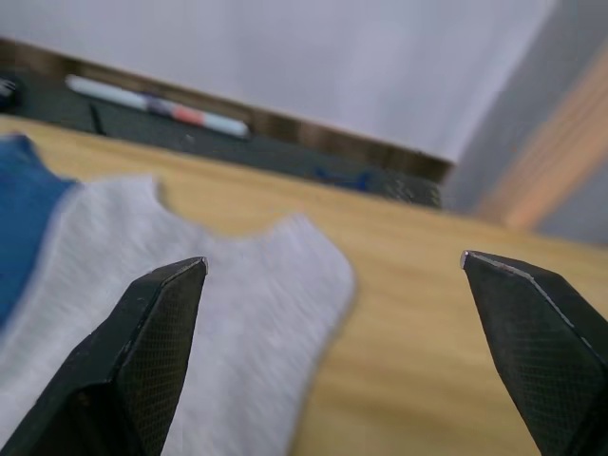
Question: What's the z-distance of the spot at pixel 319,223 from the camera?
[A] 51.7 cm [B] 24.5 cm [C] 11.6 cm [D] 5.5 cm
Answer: B

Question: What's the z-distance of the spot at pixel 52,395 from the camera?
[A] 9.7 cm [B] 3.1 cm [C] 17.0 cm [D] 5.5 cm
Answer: D

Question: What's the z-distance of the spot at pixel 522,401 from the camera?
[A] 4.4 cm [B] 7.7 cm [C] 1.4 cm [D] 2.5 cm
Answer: B

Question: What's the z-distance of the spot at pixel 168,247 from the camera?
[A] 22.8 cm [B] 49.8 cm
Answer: A

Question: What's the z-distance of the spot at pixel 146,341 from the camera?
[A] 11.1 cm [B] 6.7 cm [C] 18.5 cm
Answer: B

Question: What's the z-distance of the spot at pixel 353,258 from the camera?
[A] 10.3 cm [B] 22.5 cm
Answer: B

